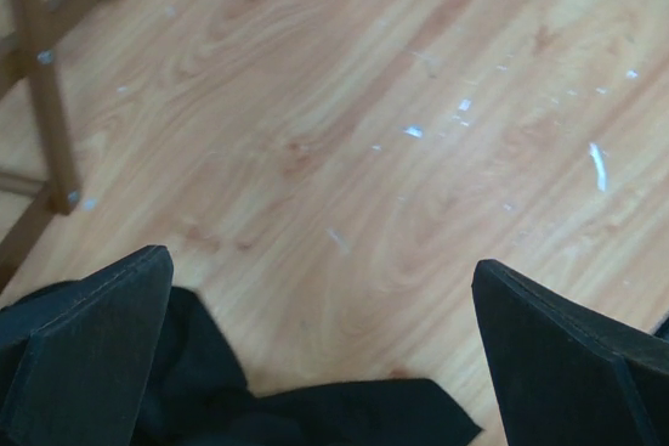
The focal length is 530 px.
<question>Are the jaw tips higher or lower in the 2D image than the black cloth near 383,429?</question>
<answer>higher</answer>
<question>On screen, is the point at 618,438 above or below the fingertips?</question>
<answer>below</answer>
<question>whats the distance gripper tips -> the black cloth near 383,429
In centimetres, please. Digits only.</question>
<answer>25.6</answer>
